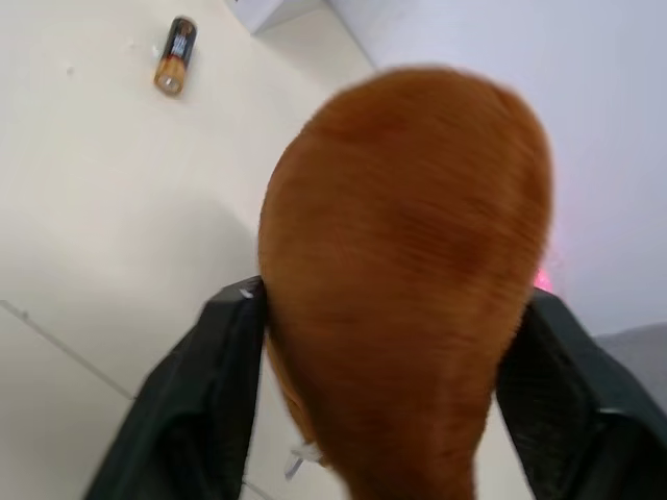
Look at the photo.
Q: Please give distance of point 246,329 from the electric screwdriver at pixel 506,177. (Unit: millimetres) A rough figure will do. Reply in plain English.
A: I don't see any electric screwdriver in this image.
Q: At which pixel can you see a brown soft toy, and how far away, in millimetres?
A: 406,260, 67 mm
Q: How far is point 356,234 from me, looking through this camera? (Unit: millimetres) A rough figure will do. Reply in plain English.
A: The photo places point 356,234 at a depth of 71 mm.
